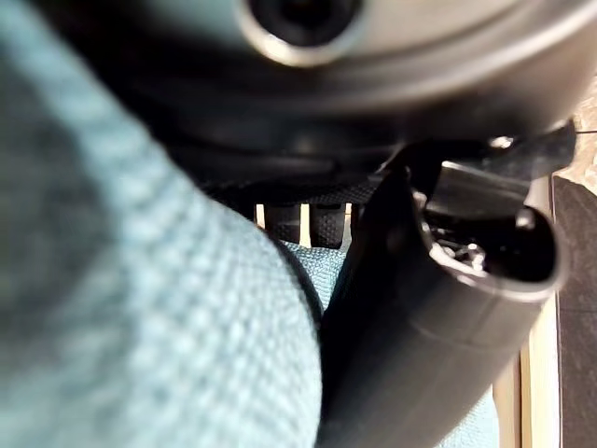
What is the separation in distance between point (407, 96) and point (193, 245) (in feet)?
0.151

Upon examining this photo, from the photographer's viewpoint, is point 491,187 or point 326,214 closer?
point 491,187

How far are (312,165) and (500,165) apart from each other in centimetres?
4.1

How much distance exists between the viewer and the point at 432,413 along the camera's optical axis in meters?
0.068

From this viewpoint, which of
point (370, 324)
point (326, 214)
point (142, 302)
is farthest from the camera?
point (326, 214)

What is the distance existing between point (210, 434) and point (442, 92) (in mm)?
69

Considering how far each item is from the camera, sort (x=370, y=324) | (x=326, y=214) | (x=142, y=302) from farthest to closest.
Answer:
(x=326, y=214)
(x=370, y=324)
(x=142, y=302)

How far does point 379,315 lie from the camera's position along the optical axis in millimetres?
63

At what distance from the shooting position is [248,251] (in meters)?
0.063

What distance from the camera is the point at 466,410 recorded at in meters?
0.068

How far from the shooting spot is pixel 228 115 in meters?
0.053

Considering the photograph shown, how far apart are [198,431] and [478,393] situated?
0.060 metres

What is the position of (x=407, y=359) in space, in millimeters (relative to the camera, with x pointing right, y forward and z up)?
(21, 62, -27)

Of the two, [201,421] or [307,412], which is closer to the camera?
[201,421]

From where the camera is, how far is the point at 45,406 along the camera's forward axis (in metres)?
0.037

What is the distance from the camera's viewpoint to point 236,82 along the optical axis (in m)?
0.048

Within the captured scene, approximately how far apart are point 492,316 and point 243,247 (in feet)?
0.170

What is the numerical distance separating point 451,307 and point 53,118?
73 mm

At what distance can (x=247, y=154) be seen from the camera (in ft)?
0.203

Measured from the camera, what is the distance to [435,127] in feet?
0.182

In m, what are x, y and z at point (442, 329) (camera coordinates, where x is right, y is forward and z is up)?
(0.026, 0.057, -0.019)

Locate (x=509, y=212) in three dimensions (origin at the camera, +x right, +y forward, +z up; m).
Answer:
(0.045, 0.064, 0.005)
